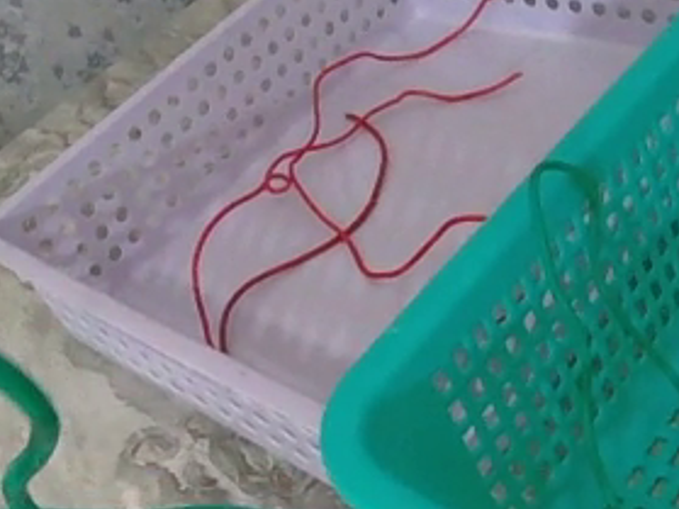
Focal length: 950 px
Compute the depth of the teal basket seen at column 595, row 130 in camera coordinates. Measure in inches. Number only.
13.1
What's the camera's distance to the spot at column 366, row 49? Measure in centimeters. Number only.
60.2
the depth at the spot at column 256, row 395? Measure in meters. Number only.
0.318
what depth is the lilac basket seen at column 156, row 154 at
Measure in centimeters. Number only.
50.6
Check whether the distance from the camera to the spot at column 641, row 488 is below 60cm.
yes
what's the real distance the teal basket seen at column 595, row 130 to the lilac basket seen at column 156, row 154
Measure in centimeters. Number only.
25.4
